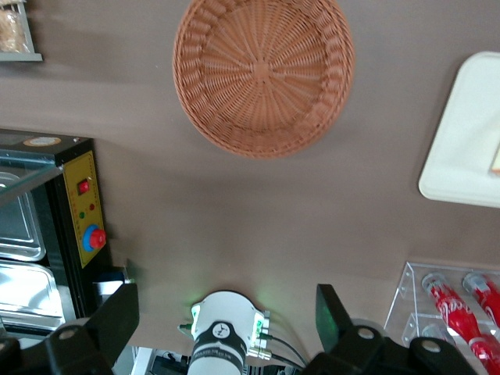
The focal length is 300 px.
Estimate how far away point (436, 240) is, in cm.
64.4
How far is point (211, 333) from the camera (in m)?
0.648
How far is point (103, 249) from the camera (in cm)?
71.5
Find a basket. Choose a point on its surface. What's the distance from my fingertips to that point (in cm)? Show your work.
Where the fingertips would meet: pixel (229, 288), depth ≈ 16.3 cm
Basket: pixel (264, 66), depth ≈ 53.0 cm
Ahead = object depth − fingertip depth = 53.0 − 16.3 = 36.7 cm
Right of the fingertips ≈ 3.4 cm
Down from the fingertips ≈ -27.1 cm
Straight-line distance = √(ahead² + right² + down²) = √(36.7² + 3.4² + (-27.1)²) = 45.7 cm
